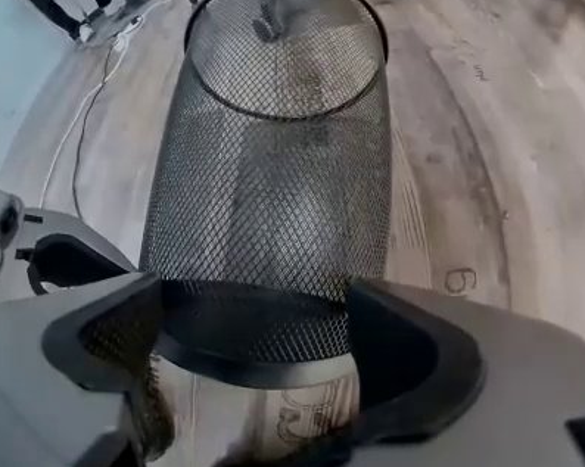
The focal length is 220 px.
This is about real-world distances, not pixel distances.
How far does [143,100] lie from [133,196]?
11.27 inches

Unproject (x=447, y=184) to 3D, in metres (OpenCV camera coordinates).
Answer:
(0.204, -0.052, 0.268)

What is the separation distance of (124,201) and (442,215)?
535 mm

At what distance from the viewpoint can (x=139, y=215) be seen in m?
0.356

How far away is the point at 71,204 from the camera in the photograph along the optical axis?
16.18 inches

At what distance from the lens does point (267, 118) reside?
0.093 meters

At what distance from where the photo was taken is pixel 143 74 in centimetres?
45.6

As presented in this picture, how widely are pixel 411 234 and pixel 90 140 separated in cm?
78.7

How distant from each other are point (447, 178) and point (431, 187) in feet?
0.088

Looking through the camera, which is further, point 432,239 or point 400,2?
point 400,2

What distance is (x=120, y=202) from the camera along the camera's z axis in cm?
37.3

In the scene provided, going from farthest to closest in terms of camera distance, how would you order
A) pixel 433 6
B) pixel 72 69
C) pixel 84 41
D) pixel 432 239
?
pixel 84 41, pixel 72 69, pixel 433 6, pixel 432 239

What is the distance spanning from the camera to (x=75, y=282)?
0.147 m

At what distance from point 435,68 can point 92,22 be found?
2632 millimetres

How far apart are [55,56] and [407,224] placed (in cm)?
267.0

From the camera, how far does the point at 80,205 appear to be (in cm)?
40.1

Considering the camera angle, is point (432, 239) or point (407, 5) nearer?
point (432, 239)

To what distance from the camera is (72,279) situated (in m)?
0.144

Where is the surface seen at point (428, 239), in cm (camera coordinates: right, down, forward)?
(16.4, 1.3, 26.4)

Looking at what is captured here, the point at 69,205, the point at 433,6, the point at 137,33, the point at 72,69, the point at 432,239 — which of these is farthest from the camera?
the point at 72,69

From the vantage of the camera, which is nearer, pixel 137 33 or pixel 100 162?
pixel 100 162

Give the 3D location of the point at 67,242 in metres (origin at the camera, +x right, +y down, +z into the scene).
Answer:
(-0.169, 0.019, 0.123)

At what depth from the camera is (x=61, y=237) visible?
0.119 metres
